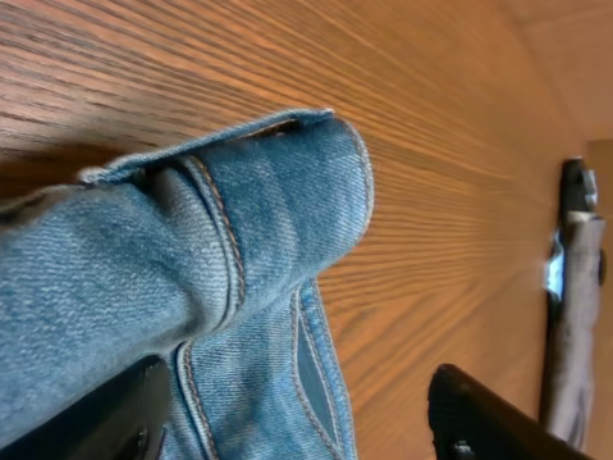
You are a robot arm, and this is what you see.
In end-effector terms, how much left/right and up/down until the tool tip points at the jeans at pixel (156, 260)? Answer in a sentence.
To point right at the jeans, I need to shift 2.6 centimeters left and 3.4 centimeters up.
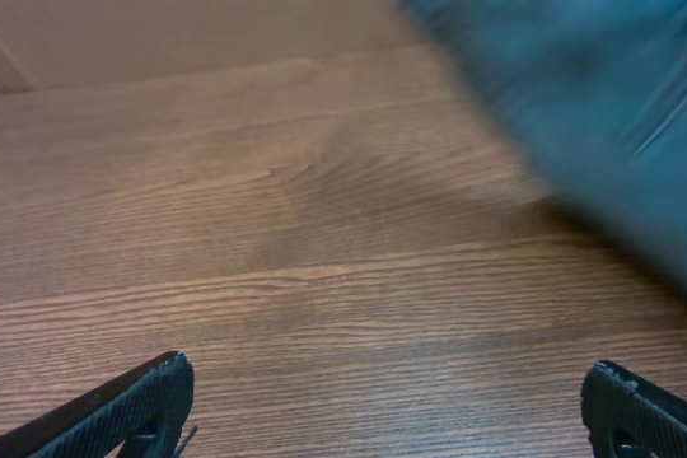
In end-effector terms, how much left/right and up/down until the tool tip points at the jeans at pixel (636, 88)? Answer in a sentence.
To point right at the jeans, I need to shift 11.9 centimeters right and 4.7 centimeters up.
